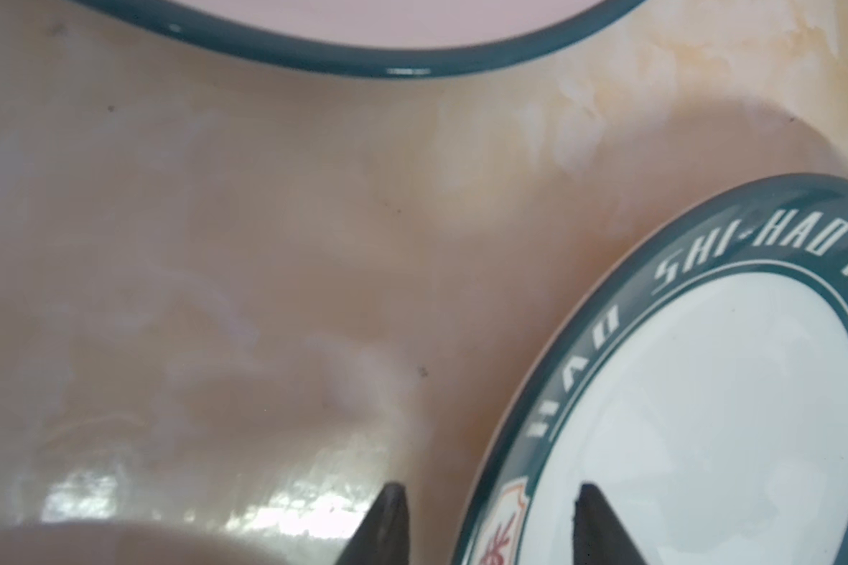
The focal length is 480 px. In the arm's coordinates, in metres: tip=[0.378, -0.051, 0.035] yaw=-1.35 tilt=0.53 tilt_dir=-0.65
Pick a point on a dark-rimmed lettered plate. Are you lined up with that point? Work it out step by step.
Dark-rimmed lettered plate: pixel (711, 441)
Spot straight below the gripper: (476, 505)
Error right in the image ~ 0.088 m
Error up in the image ~ -0.018 m (measured parallel to the ground, though from here the point appears above the landing spot)
Image right, in the arm's axes = (cos(yaw), sin(yaw)) = (cos(-1.35), sin(-1.35)) = (0.219, -0.976)
Image up, in the arm's axes = (-sin(yaw), cos(yaw)) = (0.976, 0.219)
Move = error right * image right + error up * image up = 0.088 * (0.219, -0.976) + (-0.018) * (0.976, 0.219) = (0.002, -0.090) m
Goal = tip + move = (0.378, -0.051) + (0.002, -0.090) = (0.380, -0.141) m
Length of the move = sqrt(0.002**2 + (-0.090)**2) = 0.090 m
Lined up (within 0.02 m)? 0.090 >= 0.02, so no
